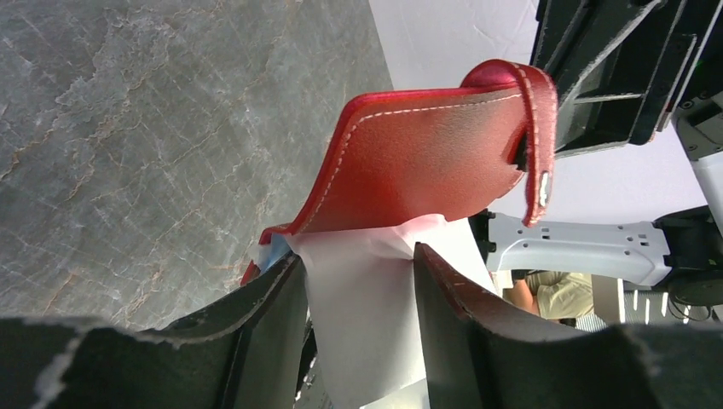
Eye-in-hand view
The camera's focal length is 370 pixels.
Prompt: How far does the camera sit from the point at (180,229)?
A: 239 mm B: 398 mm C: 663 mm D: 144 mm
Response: A: 239 mm

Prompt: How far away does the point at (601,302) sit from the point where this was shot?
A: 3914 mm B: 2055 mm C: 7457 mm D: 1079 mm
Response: D: 1079 mm

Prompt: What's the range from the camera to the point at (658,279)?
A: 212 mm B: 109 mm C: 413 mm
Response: C: 413 mm

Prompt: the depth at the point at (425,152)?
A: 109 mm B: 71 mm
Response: A: 109 mm

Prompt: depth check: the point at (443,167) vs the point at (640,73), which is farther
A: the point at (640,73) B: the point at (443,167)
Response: A: the point at (640,73)

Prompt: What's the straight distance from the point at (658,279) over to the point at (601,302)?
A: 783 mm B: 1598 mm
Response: A: 783 mm

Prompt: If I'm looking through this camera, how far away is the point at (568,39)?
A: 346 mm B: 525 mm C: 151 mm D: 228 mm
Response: C: 151 mm

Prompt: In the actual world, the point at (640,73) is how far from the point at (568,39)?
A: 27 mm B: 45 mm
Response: B: 45 mm

